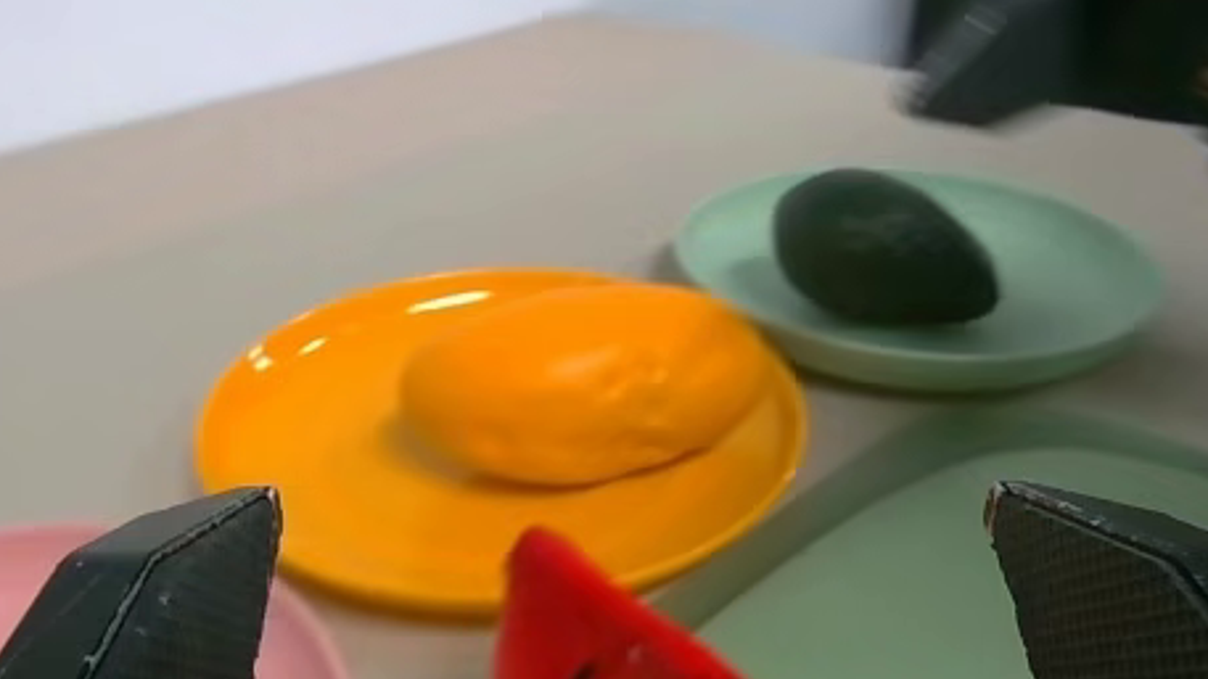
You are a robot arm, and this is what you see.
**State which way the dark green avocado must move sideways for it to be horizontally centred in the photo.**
Left

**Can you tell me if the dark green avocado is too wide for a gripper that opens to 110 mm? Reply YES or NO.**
NO

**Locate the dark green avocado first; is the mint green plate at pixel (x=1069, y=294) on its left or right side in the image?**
Right

